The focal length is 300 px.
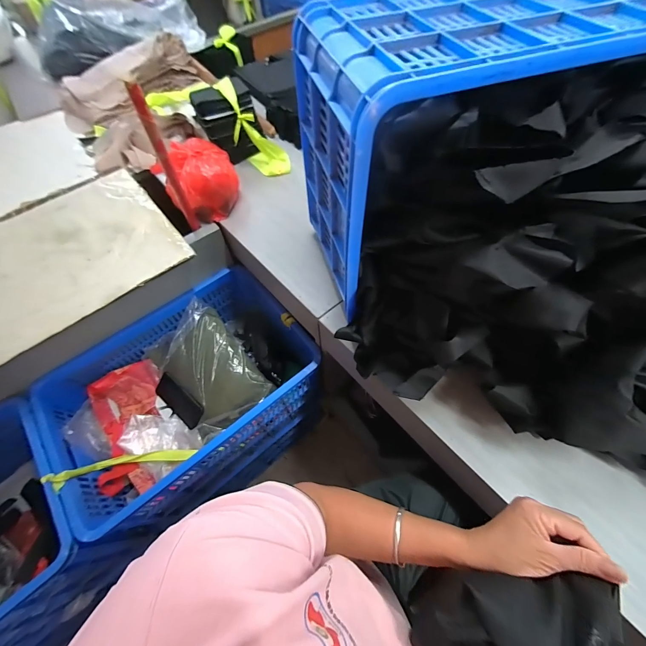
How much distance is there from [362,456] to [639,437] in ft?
2.822

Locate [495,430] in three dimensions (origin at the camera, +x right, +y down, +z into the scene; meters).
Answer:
(0.291, 0.181, 0.507)

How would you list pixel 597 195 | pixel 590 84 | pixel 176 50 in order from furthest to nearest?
pixel 176 50 > pixel 590 84 > pixel 597 195

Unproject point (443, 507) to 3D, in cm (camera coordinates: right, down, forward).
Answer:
(22.2, 34.1, 55.6)

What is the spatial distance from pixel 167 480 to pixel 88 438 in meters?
0.312

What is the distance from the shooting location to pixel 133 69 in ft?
3.381

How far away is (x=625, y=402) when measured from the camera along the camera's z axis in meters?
0.345

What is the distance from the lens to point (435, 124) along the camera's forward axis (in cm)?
33.0

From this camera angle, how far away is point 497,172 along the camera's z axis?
0.297 metres

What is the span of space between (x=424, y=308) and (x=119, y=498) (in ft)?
2.657

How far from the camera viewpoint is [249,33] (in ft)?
3.955

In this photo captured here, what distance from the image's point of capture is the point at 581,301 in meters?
0.360

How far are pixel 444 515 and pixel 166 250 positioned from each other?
81.2 cm

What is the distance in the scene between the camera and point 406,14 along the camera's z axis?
1.275 ft

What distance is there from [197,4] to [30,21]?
1.017 m

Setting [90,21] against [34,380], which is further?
[90,21]

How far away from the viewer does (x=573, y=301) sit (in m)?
0.357

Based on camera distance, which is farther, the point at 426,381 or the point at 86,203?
the point at 86,203

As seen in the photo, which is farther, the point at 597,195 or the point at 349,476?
the point at 349,476

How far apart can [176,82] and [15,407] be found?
44.08 inches

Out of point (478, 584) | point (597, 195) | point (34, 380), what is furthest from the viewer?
point (34, 380)

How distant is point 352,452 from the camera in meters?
1.127

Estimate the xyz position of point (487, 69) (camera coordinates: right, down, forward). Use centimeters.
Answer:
(15.2, -23.4, 27.8)
